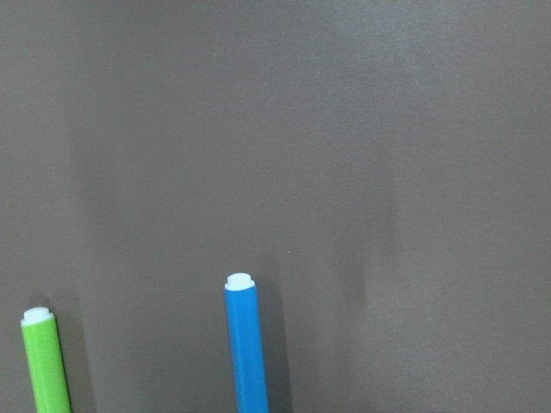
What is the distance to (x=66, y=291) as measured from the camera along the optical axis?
8.77 inches

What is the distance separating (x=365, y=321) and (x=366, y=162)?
0.083 m

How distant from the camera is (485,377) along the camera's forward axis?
203 mm

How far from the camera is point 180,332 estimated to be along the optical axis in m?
0.217

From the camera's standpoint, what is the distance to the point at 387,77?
8.10 inches

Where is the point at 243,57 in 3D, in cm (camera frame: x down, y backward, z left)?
(-7.9, -21.2, 1.7)

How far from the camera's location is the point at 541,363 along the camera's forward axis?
20.1 centimetres

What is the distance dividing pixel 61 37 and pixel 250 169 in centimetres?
13.0

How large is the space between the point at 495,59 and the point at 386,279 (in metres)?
0.125

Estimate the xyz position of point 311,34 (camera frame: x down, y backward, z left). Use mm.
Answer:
(-90, -209, -19)

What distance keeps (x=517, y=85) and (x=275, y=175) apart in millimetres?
131

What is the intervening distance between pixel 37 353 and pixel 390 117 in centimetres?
22.4

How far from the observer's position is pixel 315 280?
0.210m

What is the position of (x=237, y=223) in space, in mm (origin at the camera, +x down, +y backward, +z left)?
(10, -214, 21)

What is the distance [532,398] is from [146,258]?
0.214 m

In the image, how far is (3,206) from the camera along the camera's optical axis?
8.88 inches

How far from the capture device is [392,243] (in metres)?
0.207

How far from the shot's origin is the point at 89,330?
0.222 m
